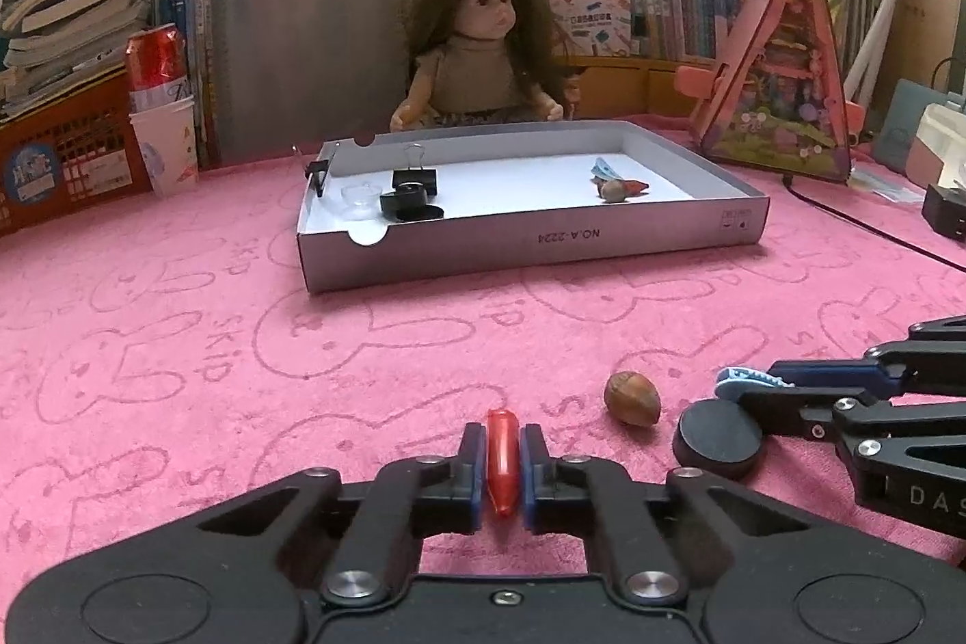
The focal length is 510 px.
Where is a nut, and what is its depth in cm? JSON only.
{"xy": [632, 398], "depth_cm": 18.3}
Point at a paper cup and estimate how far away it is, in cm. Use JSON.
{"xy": [165, 136], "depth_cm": 41.8}
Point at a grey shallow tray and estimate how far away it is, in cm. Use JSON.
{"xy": [548, 213], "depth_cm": 27.6}
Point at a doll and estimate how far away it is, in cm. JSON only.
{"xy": [480, 31], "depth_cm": 47.0}
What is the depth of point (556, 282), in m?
0.280
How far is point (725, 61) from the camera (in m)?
0.501
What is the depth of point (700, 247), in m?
0.319
